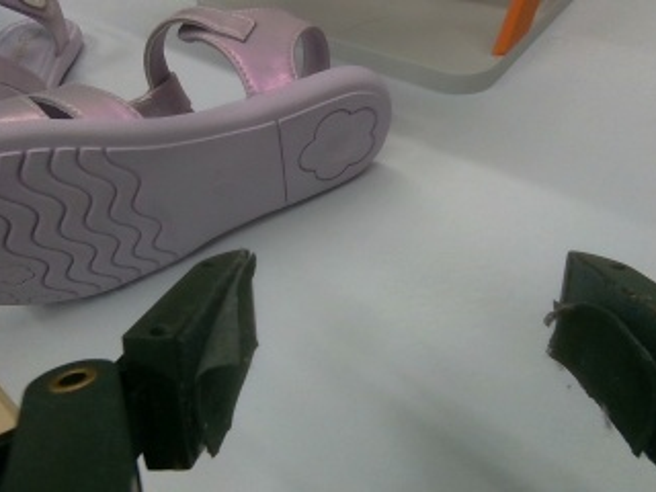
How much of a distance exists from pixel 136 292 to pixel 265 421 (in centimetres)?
7.8

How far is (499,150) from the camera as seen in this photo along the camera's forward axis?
215 millimetres

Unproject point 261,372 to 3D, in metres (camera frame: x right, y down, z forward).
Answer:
(-0.022, 0.043, 0.155)

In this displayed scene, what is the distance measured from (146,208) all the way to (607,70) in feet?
0.86

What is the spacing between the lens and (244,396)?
0.491ft

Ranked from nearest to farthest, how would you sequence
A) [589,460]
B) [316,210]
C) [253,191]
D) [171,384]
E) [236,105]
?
[171,384] → [589,460] → [236,105] → [253,191] → [316,210]

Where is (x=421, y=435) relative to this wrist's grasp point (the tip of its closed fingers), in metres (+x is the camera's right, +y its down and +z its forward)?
(0.011, 0.052, 0.024)

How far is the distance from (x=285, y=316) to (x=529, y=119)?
16.4 cm

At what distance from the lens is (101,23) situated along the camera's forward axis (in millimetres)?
349

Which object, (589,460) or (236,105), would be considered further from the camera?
(236,105)

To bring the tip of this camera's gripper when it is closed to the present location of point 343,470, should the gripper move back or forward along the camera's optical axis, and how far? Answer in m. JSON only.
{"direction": "forward", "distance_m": 0.021}

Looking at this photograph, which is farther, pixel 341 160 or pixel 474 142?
pixel 474 142

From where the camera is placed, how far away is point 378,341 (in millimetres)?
157

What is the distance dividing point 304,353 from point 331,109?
9.1cm

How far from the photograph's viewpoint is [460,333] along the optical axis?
15.5 cm

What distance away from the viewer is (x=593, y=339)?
0.261ft

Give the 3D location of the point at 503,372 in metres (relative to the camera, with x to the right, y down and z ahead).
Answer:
(0.059, 0.042, 0.144)

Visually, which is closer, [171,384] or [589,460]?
[171,384]

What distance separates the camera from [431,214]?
19.2 centimetres

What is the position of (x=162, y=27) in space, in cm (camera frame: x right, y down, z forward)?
(-6.3, -8.4, 17.6)

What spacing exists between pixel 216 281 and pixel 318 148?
106 mm

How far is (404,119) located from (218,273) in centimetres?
17.5

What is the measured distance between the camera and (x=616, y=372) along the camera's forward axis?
7.4cm

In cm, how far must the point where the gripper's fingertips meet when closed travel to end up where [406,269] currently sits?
6.5

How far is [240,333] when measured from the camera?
0.09m

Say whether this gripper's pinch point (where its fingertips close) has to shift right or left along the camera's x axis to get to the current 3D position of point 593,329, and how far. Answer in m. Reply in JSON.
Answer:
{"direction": "right", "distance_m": 0.032}

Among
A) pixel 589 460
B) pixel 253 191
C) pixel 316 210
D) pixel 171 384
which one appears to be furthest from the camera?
pixel 316 210
